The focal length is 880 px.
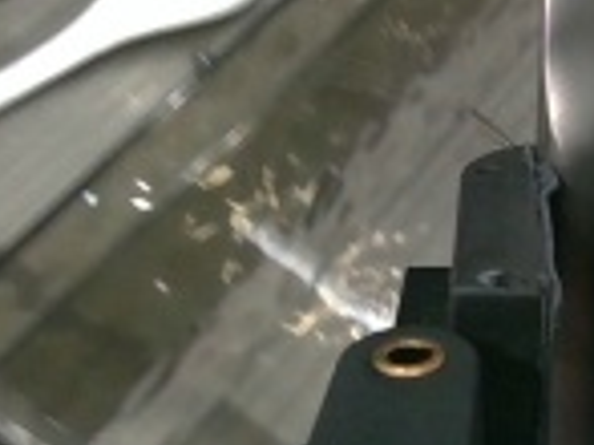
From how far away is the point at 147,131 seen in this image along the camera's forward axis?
0.213 m

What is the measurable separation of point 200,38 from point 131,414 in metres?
0.142

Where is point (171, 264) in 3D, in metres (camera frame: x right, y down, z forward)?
(-0.028, 0.010, 0.220)

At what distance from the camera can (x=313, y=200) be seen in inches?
9.84

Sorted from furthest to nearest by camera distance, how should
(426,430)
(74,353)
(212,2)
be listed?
1. (212,2)
2. (74,353)
3. (426,430)

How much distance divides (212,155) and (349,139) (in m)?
0.045

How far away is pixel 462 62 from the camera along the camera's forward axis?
0.893 ft

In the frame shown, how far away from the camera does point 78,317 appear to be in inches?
7.99

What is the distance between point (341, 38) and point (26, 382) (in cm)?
10.7

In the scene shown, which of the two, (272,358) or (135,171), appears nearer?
(135,171)

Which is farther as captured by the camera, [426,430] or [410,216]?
[410,216]

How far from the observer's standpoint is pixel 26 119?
0.334 m

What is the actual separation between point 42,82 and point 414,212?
0.151 m

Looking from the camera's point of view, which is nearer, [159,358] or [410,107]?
[159,358]

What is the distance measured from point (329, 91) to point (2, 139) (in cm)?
14.7

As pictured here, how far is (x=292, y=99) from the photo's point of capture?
22.7 cm

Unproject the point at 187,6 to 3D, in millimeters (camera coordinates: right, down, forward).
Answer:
(-39, -80, 335)

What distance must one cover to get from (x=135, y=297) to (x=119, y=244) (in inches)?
0.52

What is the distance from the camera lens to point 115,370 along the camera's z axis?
22.4 cm

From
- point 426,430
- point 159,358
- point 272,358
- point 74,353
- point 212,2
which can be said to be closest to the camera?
point 426,430

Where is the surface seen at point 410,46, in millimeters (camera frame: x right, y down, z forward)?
(32, -50, 249)

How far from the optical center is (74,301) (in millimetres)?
200

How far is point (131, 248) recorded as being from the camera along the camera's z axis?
20.8cm
